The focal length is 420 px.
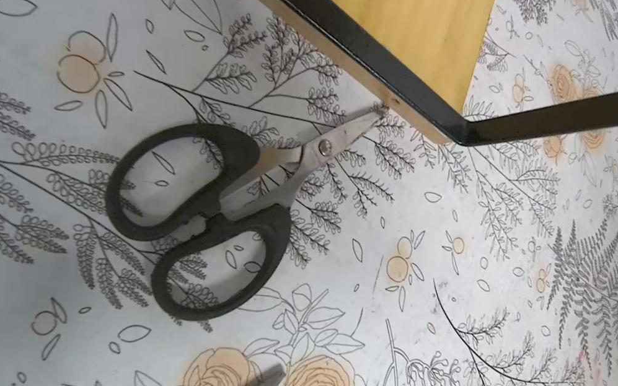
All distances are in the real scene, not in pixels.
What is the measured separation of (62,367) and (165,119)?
0.074 metres

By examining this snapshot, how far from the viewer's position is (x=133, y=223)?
0.420ft

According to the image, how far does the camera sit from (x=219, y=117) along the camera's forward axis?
14.9 cm

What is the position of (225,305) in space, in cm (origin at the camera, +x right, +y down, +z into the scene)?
(-2.7, 3.5, 14.3)

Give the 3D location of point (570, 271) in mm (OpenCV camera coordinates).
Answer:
(171, 48, 260)

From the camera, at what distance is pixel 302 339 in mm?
162

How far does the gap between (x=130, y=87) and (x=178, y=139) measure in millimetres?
20

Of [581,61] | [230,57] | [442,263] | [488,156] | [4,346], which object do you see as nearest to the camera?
[4,346]

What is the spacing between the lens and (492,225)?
0.730 feet

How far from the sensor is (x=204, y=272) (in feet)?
0.475

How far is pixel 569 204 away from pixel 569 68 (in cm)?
8.6

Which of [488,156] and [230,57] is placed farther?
[488,156]

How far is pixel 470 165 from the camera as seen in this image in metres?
0.215

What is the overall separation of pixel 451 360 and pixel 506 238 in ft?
0.238

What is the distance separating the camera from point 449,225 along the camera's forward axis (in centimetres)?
20.5

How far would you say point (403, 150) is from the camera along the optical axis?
0.629 ft

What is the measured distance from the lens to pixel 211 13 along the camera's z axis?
5.89 inches

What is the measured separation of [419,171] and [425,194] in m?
0.011

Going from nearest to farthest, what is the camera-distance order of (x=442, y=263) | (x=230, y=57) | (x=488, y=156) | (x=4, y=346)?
(x=4, y=346) → (x=230, y=57) → (x=442, y=263) → (x=488, y=156)

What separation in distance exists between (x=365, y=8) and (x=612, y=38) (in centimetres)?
24.8

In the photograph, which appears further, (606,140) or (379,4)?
(606,140)

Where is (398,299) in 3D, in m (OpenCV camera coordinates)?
(0.041, 0.045, 0.187)

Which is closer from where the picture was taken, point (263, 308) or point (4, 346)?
point (4, 346)
